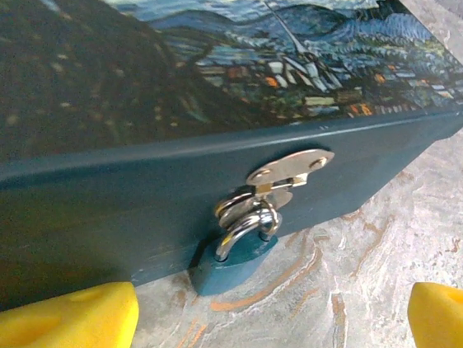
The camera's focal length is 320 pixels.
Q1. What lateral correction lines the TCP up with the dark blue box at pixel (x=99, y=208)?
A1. 0.030 m left

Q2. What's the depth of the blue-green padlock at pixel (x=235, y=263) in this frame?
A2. 0.096 m

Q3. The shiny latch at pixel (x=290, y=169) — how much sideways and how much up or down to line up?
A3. 0.004 m right; 0.042 m up

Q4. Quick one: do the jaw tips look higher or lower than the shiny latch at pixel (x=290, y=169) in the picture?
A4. lower

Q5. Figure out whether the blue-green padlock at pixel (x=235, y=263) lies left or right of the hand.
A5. left

